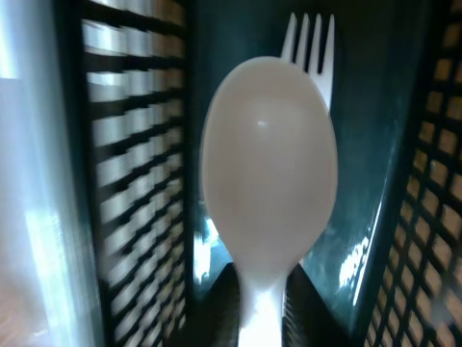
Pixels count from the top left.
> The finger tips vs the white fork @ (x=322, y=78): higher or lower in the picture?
Lower.
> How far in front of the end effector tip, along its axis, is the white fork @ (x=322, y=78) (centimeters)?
6.7 cm.
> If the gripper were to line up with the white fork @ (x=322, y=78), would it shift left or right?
Right.
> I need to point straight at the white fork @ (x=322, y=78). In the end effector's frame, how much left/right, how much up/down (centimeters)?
Right 2.6 cm / up 5.2 cm.
